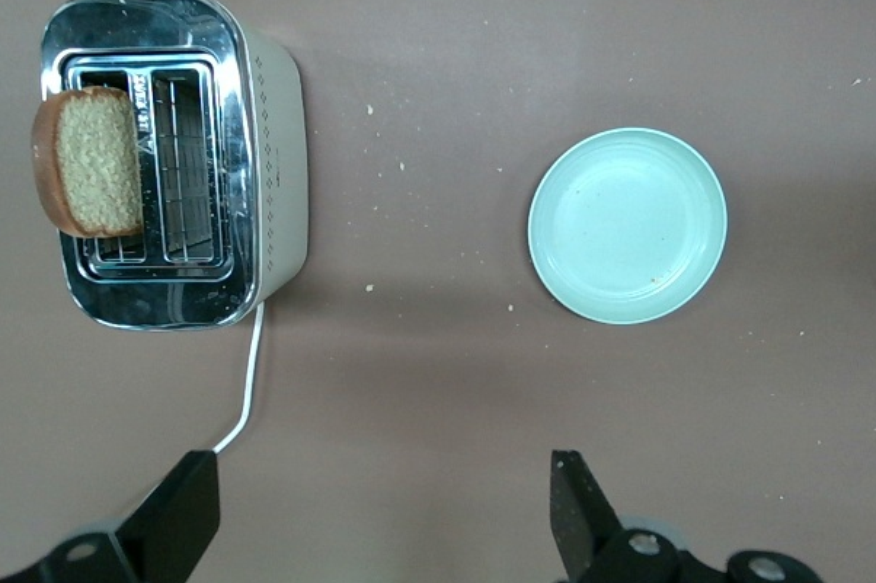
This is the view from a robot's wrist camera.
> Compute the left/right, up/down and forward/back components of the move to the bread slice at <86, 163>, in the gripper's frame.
21.8 centimetres to the left; 10.1 centimetres up; 22.5 centimetres forward.
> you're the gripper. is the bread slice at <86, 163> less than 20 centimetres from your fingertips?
No.
